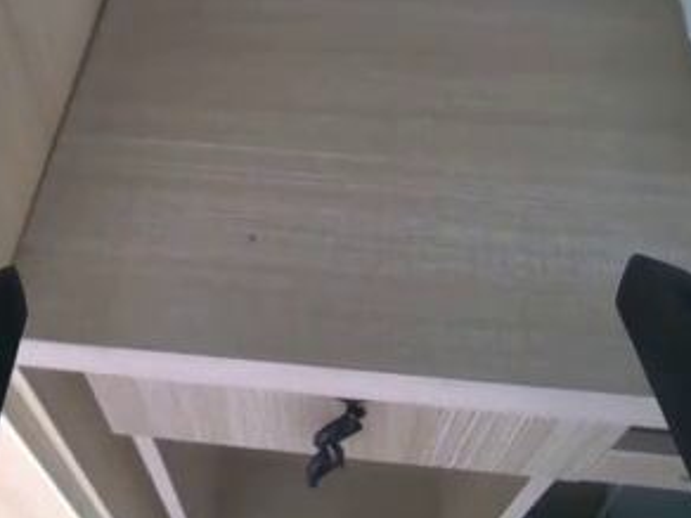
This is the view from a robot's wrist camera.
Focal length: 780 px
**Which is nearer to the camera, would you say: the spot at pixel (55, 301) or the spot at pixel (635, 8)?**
the spot at pixel (55, 301)

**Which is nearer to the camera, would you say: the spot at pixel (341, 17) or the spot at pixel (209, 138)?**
the spot at pixel (209, 138)

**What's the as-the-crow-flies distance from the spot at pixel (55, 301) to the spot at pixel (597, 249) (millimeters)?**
276 mm

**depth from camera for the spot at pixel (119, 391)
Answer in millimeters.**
433 mm

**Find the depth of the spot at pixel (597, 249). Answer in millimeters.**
413 mm

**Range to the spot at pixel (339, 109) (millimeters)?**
460 mm

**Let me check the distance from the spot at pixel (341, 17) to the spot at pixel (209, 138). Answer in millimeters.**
133 mm

